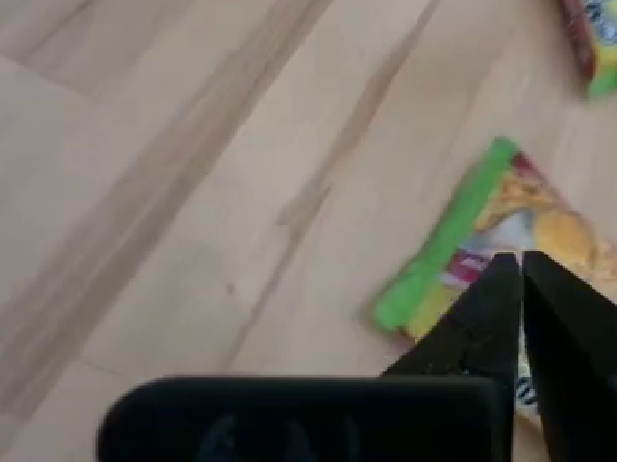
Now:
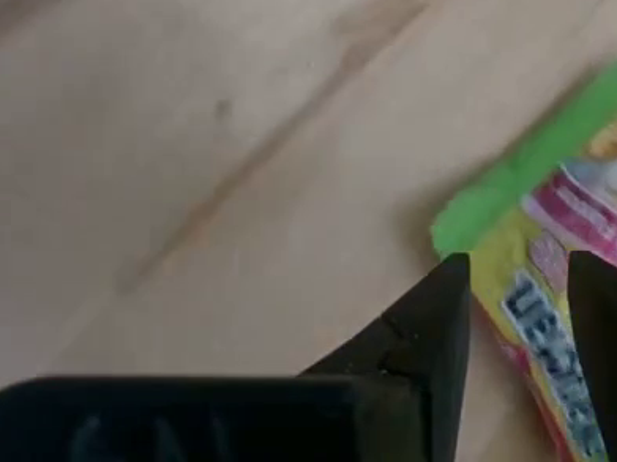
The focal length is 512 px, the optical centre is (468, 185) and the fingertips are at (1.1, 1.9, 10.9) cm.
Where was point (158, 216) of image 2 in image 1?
[211, 360]
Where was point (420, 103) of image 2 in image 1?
[347, 243]
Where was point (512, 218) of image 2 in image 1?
[436, 290]
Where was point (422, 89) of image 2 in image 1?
[345, 235]
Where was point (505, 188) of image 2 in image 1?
[424, 272]
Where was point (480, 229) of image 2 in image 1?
[414, 304]
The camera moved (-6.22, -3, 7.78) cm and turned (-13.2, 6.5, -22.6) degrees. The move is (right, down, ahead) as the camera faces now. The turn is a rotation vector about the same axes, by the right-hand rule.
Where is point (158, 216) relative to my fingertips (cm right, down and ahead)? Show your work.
Match in image 1: (211, 360)
Lens distortion: small
With the camera's turn undone = (211, 360) rotated by (13.2, -6.5, 22.6) degrees = (116, 120)
Parallax in y = 120 - 216 = -96 px
Pixels from centre = 120 - 185 = -65 px
Depth = (focal length * move down - pixels from centre * move ahead) / parallax = (512 * (-3) - (-65) * 7.78) / (-96) = (-1536 - (-505.7)) / (-96) = -1030.3 / (-96) = 10.7 cm
Right of the camera = (x - centre x) * depth / focal length = (158 - 468) * 10.7 / 512 = -6.5 cm
Down from the camera = (y - centre y) * depth / focal length = (216 - 185) * 10.7 / 512 = 0.6 cm
Offset = (right, down, depth) - fingertips = (-6.5, 0.6, 10.7) - (1.1, 1.9, 10.9) = (-7.6, -1.3, -0.2) cm
Between the fingers? no
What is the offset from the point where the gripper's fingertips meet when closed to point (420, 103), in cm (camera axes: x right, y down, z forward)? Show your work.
Match in image 1: (347, 243)
Lens distortion: small
With the camera's turn undone = (347, 243) rotated by (13.2, -6.5, 22.6) degrees = (293, 62)
Parallax in x = 293 - 420 = -127 px
Pixels from centre = 293 - 468 = -175 px
Depth = (focal length * move right - pixels from centre * move ahead) / parallax = (512 * (-6.22) - (-175) * 7.78) / (-127) = (-3184.64 - (-1361.5)) / (-127) = -1823.14 / (-127) = 14.4 cm
Right of the camera = (x - centre x) * depth / focal length = (420 - 468) * 14.4 / 512 = -1.4 cm
Down from the camera = (y - centre y) * depth / focal length = (103 - 185) * 14.4 / 512 = -2.3 cm
Offset = (right, down, depth) - fingertips = (-1.4, -2.3, 14.4) - (1.1, 1.9, 10.9) = (-2.5, -4.2, 3.5) cm
Between the fingers? no
